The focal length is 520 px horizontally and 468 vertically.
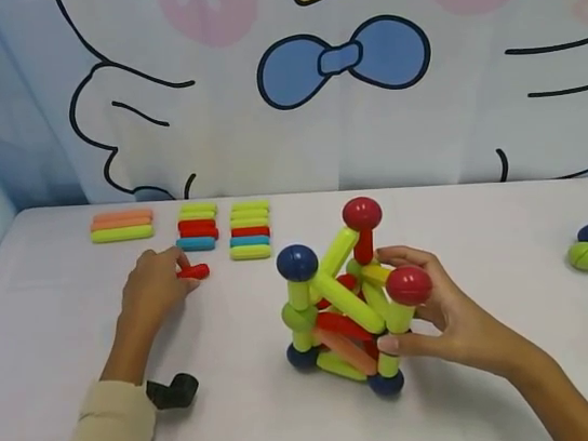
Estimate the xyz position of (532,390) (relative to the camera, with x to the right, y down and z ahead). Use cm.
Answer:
(18.7, 14.9, 44.8)

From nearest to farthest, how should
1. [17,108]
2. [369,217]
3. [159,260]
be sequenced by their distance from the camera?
1. [369,217]
2. [159,260]
3. [17,108]

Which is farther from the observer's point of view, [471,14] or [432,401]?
[471,14]

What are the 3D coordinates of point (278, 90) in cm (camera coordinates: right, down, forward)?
(-2.0, -17.6, 63.7)

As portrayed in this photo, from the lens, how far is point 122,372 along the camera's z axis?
0.48 m

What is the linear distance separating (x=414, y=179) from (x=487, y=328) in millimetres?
356

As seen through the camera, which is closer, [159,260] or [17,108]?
[159,260]

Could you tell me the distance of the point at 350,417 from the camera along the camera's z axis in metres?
0.53

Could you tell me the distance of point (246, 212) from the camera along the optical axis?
73.2 cm

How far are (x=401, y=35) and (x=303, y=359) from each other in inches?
16.78

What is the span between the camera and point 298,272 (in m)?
0.43

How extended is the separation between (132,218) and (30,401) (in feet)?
0.97

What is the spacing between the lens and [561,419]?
42.7 cm

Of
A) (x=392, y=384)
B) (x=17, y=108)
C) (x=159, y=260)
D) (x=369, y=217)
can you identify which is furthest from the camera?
(x=17, y=108)

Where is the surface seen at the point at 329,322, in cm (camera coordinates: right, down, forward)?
(3.2, 10.4, 49.7)

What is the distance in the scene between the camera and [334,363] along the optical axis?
1.793 ft

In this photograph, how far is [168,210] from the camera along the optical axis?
741 mm

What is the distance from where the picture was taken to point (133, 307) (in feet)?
1.75

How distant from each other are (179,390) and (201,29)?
17.01 inches

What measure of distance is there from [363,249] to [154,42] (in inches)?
14.33

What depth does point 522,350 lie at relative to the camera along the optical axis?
0.45m

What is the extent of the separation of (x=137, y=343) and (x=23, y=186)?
17.44 inches
